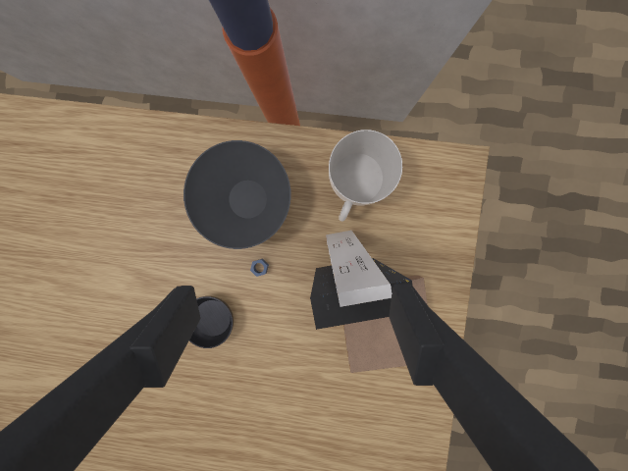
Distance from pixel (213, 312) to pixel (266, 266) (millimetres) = 121 mm
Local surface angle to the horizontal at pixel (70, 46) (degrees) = 90 deg
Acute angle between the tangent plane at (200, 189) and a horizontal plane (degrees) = 54 deg
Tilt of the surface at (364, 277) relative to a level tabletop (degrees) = 79 deg
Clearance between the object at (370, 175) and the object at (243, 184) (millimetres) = 58 mm
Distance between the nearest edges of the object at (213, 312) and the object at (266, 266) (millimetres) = 64 mm
